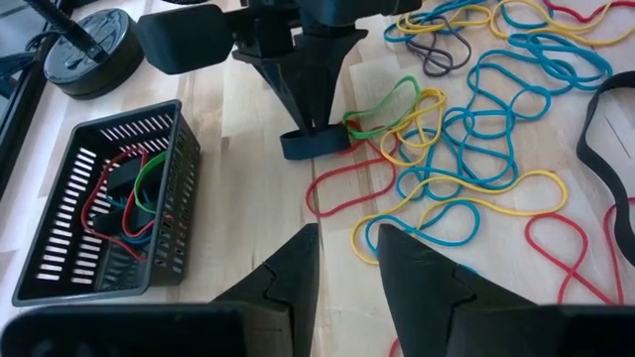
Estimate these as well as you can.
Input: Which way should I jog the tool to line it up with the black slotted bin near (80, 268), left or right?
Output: left
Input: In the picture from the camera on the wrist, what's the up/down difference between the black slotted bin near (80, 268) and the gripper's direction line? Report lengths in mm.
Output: down by 101 millimetres
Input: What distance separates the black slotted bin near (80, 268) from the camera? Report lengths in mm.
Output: 261 millimetres
